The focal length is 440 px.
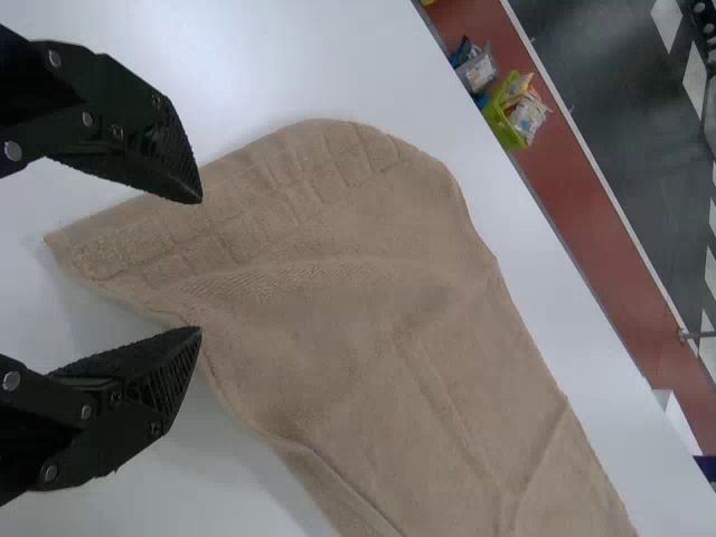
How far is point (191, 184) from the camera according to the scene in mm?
181

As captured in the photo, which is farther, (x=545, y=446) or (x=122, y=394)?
(x=545, y=446)

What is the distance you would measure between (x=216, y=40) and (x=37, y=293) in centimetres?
22.0

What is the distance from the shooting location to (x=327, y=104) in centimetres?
38.5

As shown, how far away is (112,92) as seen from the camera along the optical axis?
5.49 inches

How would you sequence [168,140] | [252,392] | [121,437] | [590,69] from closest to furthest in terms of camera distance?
[121,437]
[168,140]
[252,392]
[590,69]

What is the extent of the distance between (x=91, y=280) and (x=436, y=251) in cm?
29.0

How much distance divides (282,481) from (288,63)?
322mm

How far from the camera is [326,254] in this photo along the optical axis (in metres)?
0.346

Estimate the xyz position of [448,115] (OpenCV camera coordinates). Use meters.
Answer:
(0.103, -0.168, 0.495)

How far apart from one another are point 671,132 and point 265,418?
5450 mm

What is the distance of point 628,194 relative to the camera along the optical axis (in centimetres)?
319.1

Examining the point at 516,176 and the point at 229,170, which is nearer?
the point at 229,170

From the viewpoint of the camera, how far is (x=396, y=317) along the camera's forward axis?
0.372 m

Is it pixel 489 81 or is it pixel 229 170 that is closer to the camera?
pixel 229 170

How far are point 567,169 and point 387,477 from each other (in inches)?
106.51

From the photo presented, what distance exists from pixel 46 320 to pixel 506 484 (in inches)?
15.39

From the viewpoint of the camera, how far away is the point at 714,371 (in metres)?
3.432

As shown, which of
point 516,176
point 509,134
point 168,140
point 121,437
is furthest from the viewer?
point 509,134

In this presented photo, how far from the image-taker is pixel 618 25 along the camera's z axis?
414.0 centimetres

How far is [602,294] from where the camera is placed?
250.7cm

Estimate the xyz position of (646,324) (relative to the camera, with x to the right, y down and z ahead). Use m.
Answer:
(1.865, 0.393, 2.811)

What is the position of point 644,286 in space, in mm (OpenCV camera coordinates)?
(1953, 154, 2957)
